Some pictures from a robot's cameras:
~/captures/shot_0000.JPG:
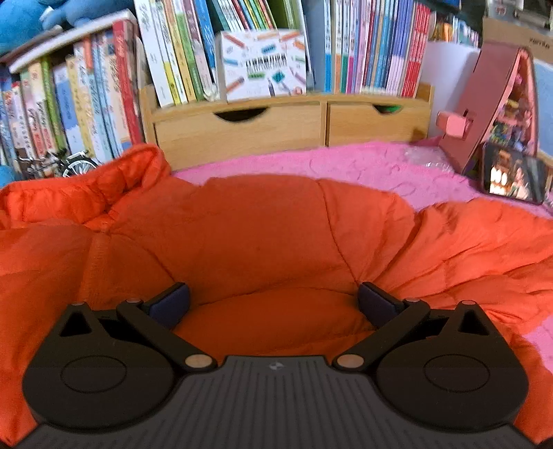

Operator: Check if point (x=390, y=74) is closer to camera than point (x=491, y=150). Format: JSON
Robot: {"estimate": false}
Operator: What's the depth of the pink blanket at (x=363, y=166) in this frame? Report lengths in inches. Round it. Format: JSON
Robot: {"estimate_in": 13}
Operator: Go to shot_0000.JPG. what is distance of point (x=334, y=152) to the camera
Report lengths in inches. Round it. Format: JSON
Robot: {"estimate_in": 14}
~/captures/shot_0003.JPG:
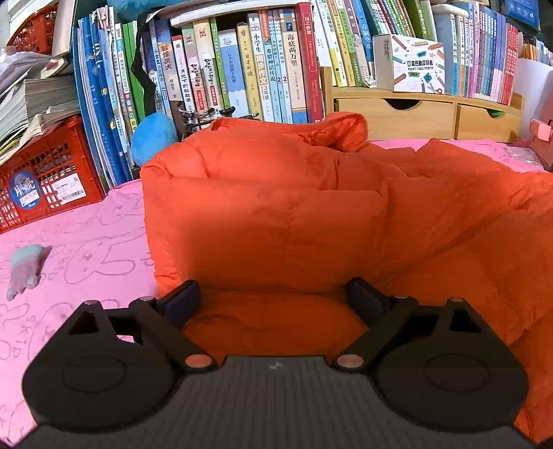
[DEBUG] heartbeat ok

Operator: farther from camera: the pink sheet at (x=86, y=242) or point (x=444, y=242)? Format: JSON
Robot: {"estimate": "pink sheet at (x=86, y=242)"}
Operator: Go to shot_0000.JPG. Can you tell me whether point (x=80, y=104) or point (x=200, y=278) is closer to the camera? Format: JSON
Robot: {"estimate": "point (x=200, y=278)"}
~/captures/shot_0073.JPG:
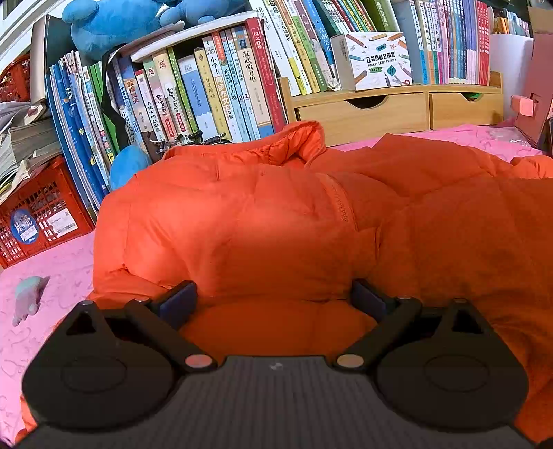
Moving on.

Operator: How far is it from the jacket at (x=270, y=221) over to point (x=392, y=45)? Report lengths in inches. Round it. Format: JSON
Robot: {"estimate_in": 15}
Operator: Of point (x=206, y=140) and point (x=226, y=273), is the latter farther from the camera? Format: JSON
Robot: {"estimate": false}
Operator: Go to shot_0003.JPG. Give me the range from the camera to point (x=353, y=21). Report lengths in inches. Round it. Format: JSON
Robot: {"estimate_in": 12}
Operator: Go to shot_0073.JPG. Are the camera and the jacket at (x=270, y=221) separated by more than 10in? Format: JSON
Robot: {"estimate": false}
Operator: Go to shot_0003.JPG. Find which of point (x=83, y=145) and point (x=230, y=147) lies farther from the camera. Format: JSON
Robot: {"estimate": "point (x=83, y=145)"}
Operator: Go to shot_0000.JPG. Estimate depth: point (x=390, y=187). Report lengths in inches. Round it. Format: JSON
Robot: {"estimate_in": 11}
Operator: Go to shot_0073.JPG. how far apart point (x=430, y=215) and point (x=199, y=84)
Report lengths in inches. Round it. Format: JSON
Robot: {"estimate_in": 14}
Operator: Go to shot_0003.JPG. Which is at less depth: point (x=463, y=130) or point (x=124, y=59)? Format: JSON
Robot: {"estimate": "point (x=124, y=59)"}
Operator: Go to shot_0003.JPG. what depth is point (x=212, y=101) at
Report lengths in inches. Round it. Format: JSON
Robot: {"estimate_in": 13}
